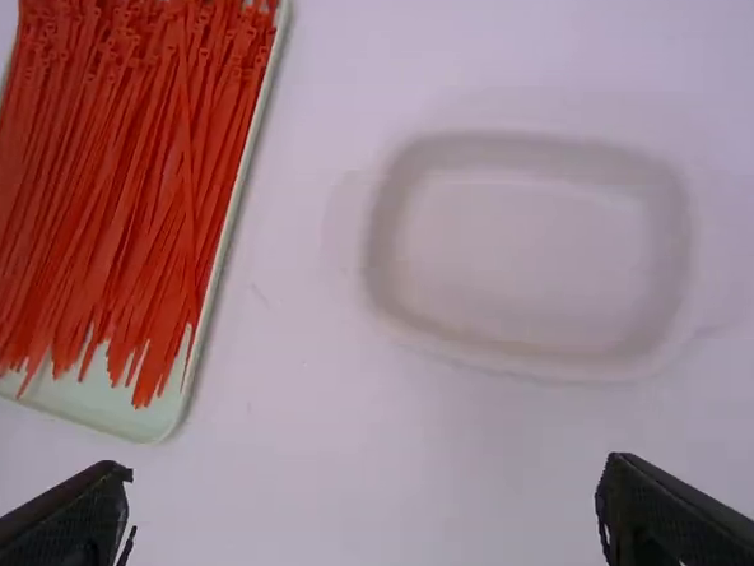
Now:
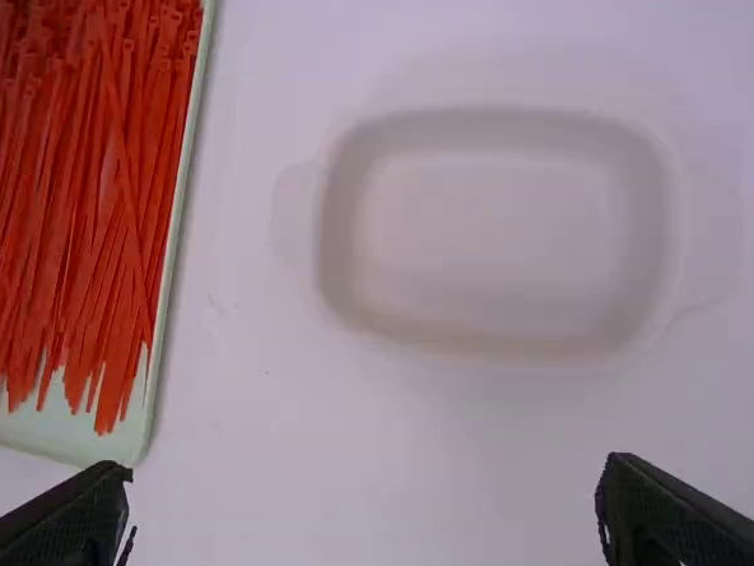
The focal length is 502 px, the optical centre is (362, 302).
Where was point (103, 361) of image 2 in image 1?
[147, 339]
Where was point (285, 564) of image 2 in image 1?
[303, 546]
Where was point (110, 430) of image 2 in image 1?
[146, 404]
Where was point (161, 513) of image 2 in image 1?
[187, 488]
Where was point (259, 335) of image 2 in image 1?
[298, 328]
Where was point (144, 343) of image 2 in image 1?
[189, 325]
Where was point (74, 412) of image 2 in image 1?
[114, 385]
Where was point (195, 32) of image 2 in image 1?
[266, 46]
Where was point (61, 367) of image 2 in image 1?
[106, 342]
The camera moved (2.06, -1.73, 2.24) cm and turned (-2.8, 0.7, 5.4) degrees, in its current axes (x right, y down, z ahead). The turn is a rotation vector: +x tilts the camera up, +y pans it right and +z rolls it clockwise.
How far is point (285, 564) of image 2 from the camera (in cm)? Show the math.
Match in image 1: (303, 546)
Lens distortion: small
Without the rotation = (303, 546) rotated by (2.8, -0.7, -5.4) degrees = (320, 521)
Shift in y = 521 - 564 = -43 px
Pixels from centre = 521 - 302 = 219 px
Depth = (focal length · move down - pixels from centre · move ahead) / shift = (502 · (-1.73) - 219 · 2.24) / (-43) = (-868.46 - 490.56) / (-43) = -1359.02 / (-43) = 31.6 cm
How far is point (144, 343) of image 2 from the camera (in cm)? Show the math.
Match in image 1: (189, 325)
Lens distortion: small
Without the rotation = (189, 325) rotated by (2.8, -0.7, -5.4) degrees = (184, 317)
Shift in x = 184 - 144 = 40 px
Pixels from centre = 184 - 362 = -178 px
Depth = (focal length · move right - pixels from centre · move ahead) / shift = (502 · 2.06 - (-178) · 2.24) / 40 = (1034.12 - (-398.72)) / 40 = 1432.84 / 40 = 35.8 cm
